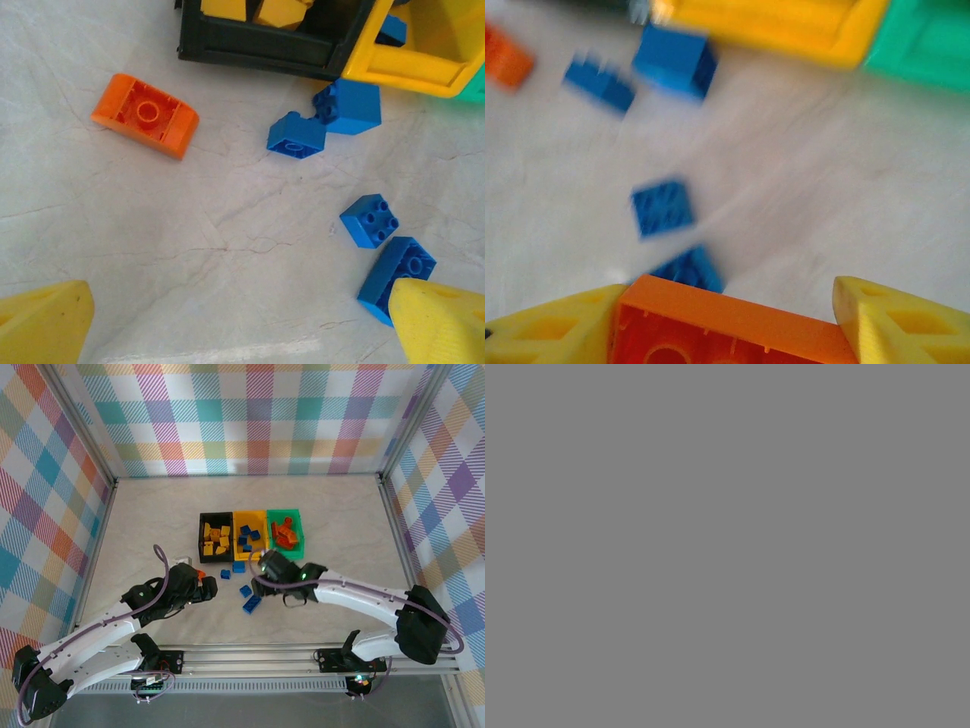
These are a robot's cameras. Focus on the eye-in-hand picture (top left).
Query: So is the upturned orange lego at (145, 115) left of the fingers, or right of them?
Result: Left, as far as I can tell.
Query: Looking at the wrist camera feed, what's the up/down separation between the upturned orange lego at (145, 115) and the gripper's pointing line? (in millimetres)
Result: Just 28 mm up.
